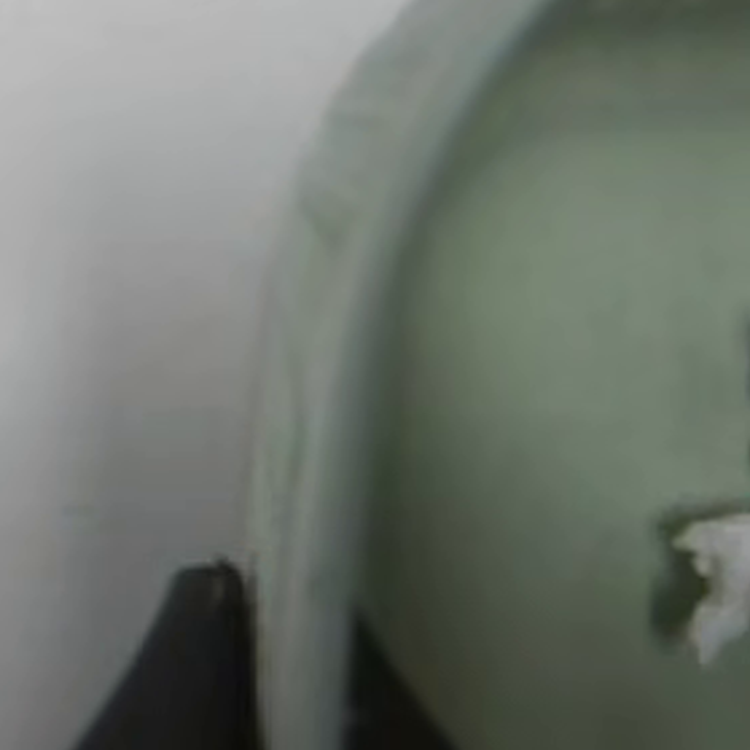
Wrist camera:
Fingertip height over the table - 0.084 m
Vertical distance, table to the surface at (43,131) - 0.000 m
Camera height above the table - 0.199 m
